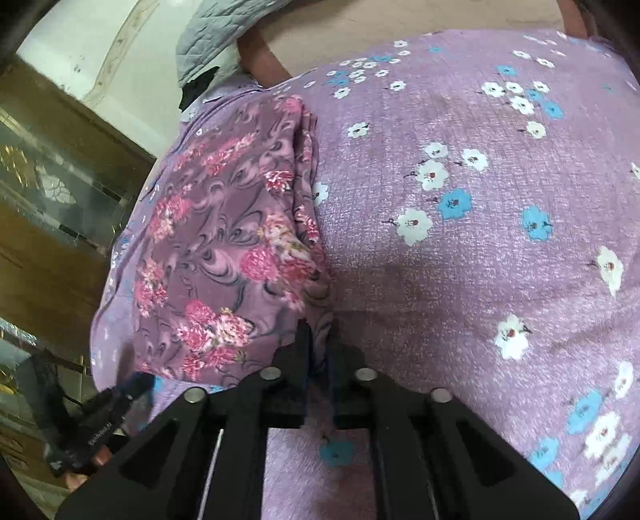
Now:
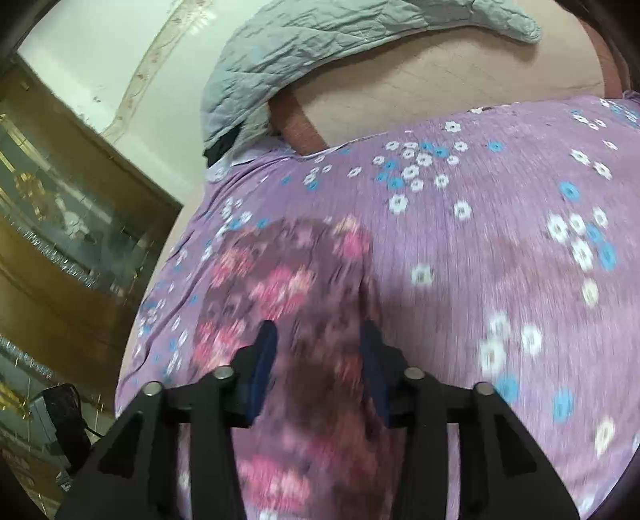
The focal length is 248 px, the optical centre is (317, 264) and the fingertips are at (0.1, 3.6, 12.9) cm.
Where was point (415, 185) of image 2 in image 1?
[359, 79]
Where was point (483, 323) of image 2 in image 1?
[418, 150]
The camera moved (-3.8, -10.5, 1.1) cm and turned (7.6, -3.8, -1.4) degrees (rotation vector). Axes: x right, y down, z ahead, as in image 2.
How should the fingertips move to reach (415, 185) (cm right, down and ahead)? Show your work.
Match in image 1: (359, 79)
Lens distortion: too large to triangulate
Depth by eye ≈ 25.7 cm
Right of the camera ≈ 11.3 cm
Down from the camera ≈ -9.0 cm
From the fingertips = (right, down, depth) − fingertips = (11.3, -9.0, 25.7) − (0.1, 3.6, 12.9) = (11.2, -12.6, 12.8) cm
Between the fingers? no
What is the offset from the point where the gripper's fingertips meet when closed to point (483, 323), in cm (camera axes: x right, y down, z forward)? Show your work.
Match in image 1: (418, 150)
Lens distortion: too large to triangulate
Depth by eye ≈ 15.2 cm
Right of the camera ≈ 12.5 cm
Down from the camera ≈ 4.4 cm
From the fingertips = (right, down, depth) − fingertips = (12.5, 4.4, 15.2) − (0.1, 3.6, 12.9) = (12.4, 0.8, 2.3) cm
Between the fingers? no
